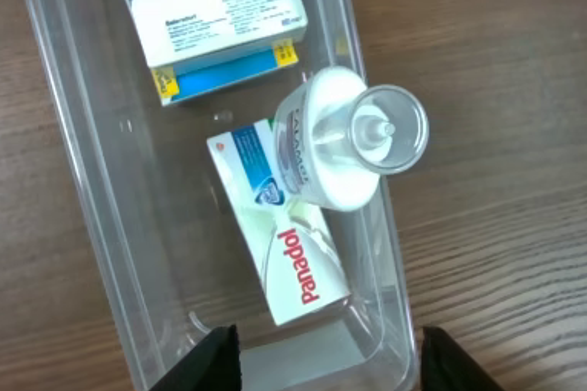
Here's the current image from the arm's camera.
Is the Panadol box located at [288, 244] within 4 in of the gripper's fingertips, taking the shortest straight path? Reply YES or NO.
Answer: NO
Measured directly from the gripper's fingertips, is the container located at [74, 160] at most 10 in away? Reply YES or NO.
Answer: YES
